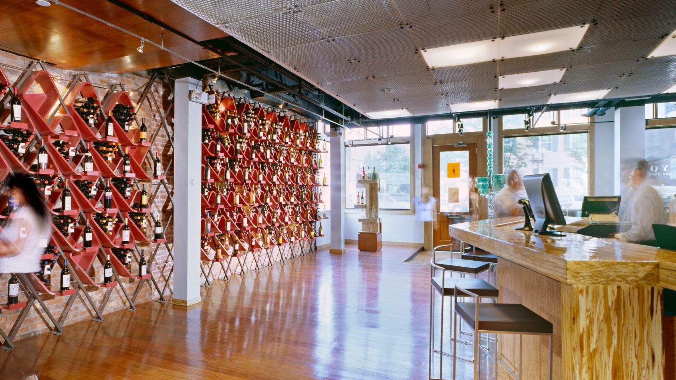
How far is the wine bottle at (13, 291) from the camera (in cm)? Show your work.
Edges: (14, 274), (12, 304)
True span ≈ 26.4 cm
Span in pixels = √((14 − 12)² + (304 − 274)²) = 30 px
Focal length ≈ 430 px
Depth = focal length × true span / span in pixels = 430 × 26.4 / 30 = 378.4 cm
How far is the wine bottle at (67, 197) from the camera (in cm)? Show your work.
Edges: (66, 185), (67, 210)
True span ≈ 24.4 cm
Span in pixels = √((67 − 66)² + (210 − 185)²) = 25 px
Depth = focal length × true span / span in pixels = 430 × 24.4 / 25 = 419.7 cm
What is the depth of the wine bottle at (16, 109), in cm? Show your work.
Edges: (15, 93), (16, 122)
True span ≈ 24.9 cm
Span in pixels = √((16 − 15)² + (122 − 93)²) = 29 px
Depth = focal length × true span / span in pixels = 430 × 24.9 / 29 = 369.2 cm
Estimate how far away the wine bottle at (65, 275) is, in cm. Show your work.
Edges: (65, 259), (65, 290)
True span ≈ 30.8 cm
Span in pixels = 290 − 259 = 31 px
Depth = focal length × true span / span in pixels = 430 × 30.8 / 31 = 427.2 cm
